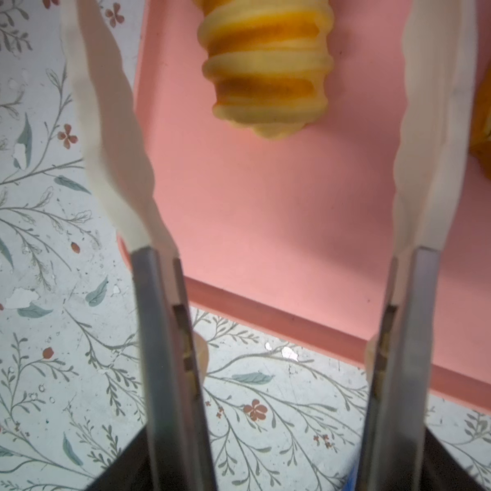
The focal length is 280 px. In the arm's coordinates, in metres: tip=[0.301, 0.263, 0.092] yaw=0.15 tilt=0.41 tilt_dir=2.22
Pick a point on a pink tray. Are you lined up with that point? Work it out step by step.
Pink tray: at (276, 212)
Spot straight below the gripper: (307, 314)
Offset right in the image ≈ -0.018 m
Offset up in the image ≈ 0.057 m
Image right, in the arm's axes = (cos(yaw), sin(yaw)) = (cos(0.15), sin(0.15)) = (0.989, 0.149)
Image up, in the arm's axes = (-sin(yaw), cos(yaw)) = (-0.149, 0.989)
Move = offset right × image right + offset up × image up = -0.018 × (0.989, 0.149) + 0.057 × (-0.149, 0.989) = (-0.026, 0.054) m
Goal = tip + move = (0.301, 0.263) + (-0.026, 0.054) = (0.275, 0.317) m
Distance to move = √((-0.026)² + 0.054²) = 0.060 m
Lined up (within 0.02 m)? 0.060 ≥ 0.02, so no
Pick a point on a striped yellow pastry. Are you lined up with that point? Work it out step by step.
Striped yellow pastry: at (268, 65)
Spot straight below the gripper: (307, 314)
Offset right in the image ≈ -0.011 m
Offset up in the image ≈ 0.113 m
Image right, in the arm's axes = (cos(yaw), sin(yaw)) = (cos(0.15), sin(0.15)) = (0.989, 0.149)
Image up, in the arm's axes = (-sin(yaw), cos(yaw)) = (-0.149, 0.989)
Move = offset right × image right + offset up × image up = -0.011 × (0.989, 0.149) + 0.113 × (-0.149, 0.989) = (-0.028, 0.110) m
Goal = tip + move = (0.301, 0.263) + (-0.028, 0.110) = (0.273, 0.373) m
Distance to move = √((-0.028)² + 0.110²) = 0.114 m
Lined up (within 0.02 m)? 0.114 ≥ 0.02, so no
